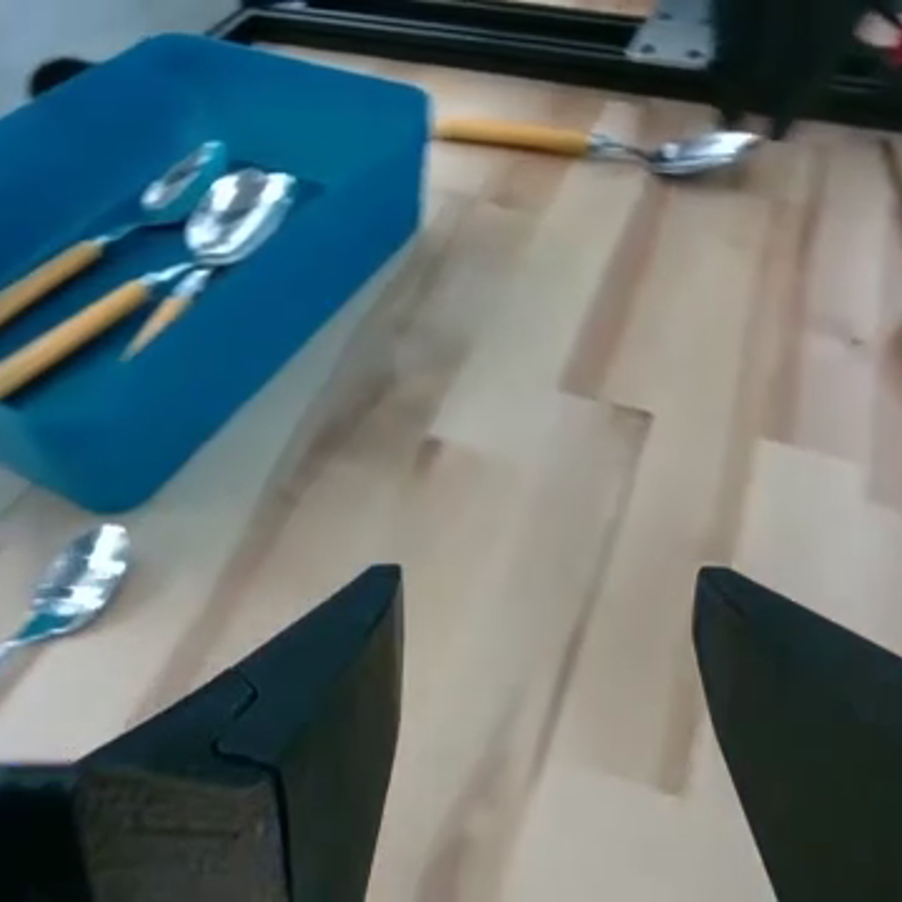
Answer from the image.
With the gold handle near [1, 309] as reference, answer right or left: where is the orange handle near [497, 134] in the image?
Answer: right
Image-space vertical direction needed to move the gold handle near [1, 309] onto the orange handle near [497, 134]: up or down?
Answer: up
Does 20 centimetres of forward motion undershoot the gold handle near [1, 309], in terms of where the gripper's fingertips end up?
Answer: Yes
